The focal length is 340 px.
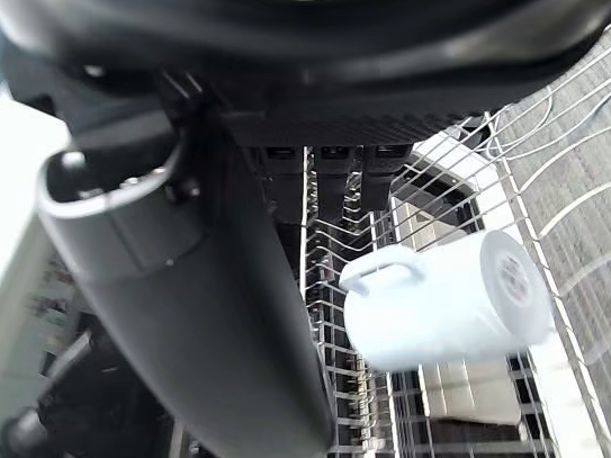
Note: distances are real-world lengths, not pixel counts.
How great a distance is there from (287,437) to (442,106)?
0.258 feet

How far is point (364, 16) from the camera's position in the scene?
1.77 inches

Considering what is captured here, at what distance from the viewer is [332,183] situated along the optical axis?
0.135 metres

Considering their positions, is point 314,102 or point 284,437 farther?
point 284,437

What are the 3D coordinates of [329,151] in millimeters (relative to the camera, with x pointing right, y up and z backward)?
(8, 27, -116)

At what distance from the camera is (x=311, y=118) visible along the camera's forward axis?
64 mm

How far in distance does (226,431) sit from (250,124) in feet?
0.216

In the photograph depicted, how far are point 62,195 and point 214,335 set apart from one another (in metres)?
0.033

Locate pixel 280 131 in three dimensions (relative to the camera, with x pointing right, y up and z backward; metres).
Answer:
(-0.005, 0.021, -0.074)

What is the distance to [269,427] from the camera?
0.075 m

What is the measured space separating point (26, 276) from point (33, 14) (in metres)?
0.223

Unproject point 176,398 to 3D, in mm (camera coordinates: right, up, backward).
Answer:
(-26, -34, -67)

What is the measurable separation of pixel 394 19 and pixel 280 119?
2.8cm

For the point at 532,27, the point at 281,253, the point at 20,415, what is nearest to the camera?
the point at 532,27

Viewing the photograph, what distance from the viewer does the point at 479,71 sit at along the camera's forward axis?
2.03 inches

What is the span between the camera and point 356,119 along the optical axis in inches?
2.58

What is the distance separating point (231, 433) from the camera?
7.4 cm

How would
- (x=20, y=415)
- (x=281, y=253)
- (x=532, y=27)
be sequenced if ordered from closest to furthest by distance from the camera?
(x=532, y=27) < (x=281, y=253) < (x=20, y=415)

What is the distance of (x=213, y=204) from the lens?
0.187ft

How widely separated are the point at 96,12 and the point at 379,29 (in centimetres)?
3.7

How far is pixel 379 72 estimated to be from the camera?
0.169 feet

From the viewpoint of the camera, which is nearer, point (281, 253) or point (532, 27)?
point (532, 27)

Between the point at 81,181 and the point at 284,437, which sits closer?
the point at 81,181
